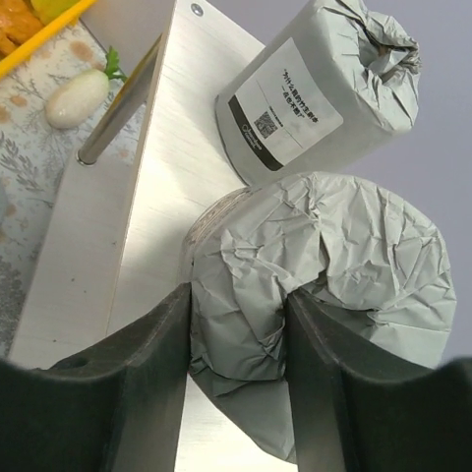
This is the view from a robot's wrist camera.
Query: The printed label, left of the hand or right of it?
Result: Right.
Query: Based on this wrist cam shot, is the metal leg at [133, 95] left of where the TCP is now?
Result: Yes.
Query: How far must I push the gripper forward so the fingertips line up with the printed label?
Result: 14.4cm.
